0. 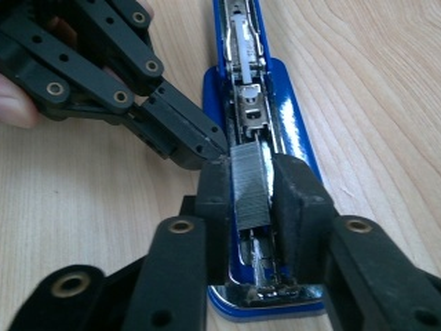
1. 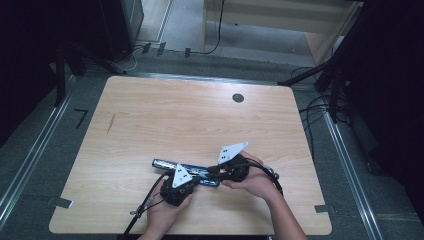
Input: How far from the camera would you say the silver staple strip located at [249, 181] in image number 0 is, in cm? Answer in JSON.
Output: {"value_cm": 9.9}
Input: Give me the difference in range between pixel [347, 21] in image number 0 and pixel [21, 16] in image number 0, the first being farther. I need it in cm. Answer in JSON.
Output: {"value_cm": 6.3}
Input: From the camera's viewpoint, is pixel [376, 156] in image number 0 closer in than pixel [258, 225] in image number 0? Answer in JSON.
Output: {"value": false}
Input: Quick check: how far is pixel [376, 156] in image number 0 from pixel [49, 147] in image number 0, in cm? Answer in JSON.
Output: {"value_cm": 18.3}
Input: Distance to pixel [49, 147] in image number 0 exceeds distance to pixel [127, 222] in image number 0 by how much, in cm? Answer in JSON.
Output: {"value_cm": 3.0}
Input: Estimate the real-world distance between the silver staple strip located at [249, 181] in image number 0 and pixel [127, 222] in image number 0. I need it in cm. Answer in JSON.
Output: {"value_cm": 7.8}
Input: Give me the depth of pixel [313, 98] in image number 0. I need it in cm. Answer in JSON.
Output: {"value_cm": 17.0}
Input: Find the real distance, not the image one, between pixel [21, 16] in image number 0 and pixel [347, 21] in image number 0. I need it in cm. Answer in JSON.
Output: {"value_cm": 18.4}
